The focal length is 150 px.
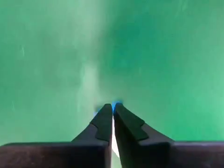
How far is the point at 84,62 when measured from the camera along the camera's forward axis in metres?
0.141

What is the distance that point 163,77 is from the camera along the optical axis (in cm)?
14.6

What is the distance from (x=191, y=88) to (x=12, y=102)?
0.598ft

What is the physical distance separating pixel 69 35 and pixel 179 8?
9.5 cm

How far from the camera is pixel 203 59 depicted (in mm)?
142

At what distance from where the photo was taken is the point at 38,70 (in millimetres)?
142

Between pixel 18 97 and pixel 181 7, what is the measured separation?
0.174 meters

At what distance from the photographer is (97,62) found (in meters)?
0.141

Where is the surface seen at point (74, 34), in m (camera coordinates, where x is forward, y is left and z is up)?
(0.133, 0.033, 0.044)

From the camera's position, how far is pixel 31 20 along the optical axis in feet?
0.420

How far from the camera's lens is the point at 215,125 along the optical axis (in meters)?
0.163

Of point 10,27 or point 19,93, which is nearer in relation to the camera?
point 10,27

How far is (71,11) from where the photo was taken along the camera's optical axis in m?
0.127

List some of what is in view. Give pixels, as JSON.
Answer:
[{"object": "white-and-blue bar", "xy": [114, 140]}]

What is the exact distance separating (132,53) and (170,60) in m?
0.035

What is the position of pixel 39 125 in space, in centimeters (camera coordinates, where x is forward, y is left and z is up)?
(16.1, 8.0, -4.6)
